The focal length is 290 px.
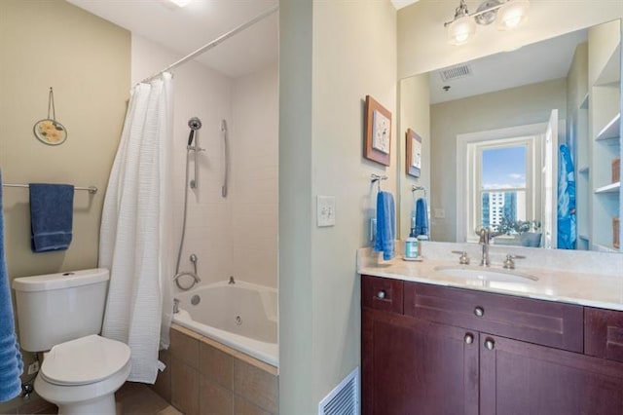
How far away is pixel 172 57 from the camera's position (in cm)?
240

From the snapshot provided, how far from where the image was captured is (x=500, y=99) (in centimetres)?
167

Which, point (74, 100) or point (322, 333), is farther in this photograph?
point (74, 100)

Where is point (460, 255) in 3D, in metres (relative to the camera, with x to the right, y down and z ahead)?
(0.89, 0.29, 1.75)

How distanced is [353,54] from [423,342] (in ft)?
4.63

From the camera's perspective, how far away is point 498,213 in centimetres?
166

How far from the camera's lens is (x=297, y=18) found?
1.22 meters

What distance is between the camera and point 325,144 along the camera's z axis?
4.09 ft

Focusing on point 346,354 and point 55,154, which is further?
point 55,154

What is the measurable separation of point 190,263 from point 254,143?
3.91 feet

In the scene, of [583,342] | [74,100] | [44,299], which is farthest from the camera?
[74,100]

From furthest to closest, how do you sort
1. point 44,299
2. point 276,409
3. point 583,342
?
point 44,299 → point 276,409 → point 583,342

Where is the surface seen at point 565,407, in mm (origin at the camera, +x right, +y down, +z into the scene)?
(913, 720, 1053)

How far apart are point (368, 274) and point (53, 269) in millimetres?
1881

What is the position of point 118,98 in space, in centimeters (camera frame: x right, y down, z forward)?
(-137, -77, 207)

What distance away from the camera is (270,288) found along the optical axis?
2539 millimetres

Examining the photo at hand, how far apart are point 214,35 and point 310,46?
142 centimetres

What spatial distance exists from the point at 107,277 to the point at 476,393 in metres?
2.05

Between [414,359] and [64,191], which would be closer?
[414,359]

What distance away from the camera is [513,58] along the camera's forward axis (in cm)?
162

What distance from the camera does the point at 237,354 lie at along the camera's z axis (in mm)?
1471

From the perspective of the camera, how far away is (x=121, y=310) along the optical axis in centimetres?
180

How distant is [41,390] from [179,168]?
5.32 ft
